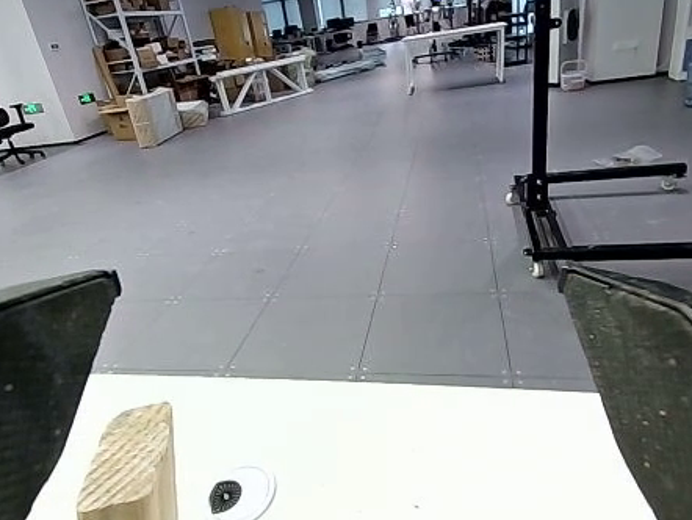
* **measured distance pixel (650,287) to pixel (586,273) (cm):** 2
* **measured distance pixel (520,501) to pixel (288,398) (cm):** 22
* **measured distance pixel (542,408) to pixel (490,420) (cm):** 5
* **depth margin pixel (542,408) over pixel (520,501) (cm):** 7
